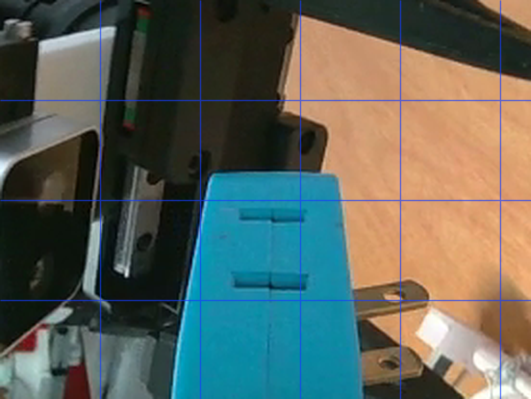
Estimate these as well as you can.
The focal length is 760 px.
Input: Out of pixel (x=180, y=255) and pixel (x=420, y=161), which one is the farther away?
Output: Measured from the camera, the farther of pixel (x=180, y=255) and pixel (x=420, y=161) is pixel (x=420, y=161).
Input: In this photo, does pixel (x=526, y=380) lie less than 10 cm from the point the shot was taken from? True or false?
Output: False.
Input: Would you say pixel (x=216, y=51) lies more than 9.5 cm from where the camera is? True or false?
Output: True.
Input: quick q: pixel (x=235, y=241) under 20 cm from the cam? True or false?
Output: True.
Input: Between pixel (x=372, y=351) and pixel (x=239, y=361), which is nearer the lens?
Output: From the camera's viewpoint, the closer of pixel (x=239, y=361) and pixel (x=372, y=351) is pixel (x=239, y=361).
